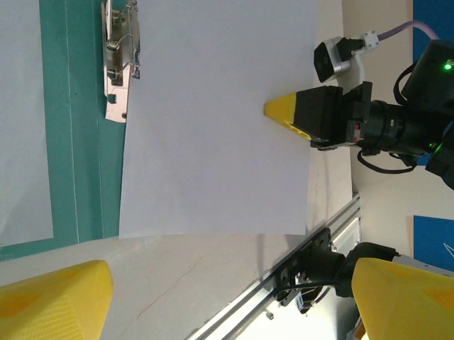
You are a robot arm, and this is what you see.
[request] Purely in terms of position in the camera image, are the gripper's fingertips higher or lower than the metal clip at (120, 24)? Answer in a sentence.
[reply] The gripper's fingertips are lower in the camera image.
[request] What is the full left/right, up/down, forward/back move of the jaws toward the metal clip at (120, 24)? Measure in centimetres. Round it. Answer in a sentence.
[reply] The TCP reaches the metal clip at (120, 24) after a tool-frame translation of 10 centimeters left, 8 centimeters up and 20 centimeters forward.
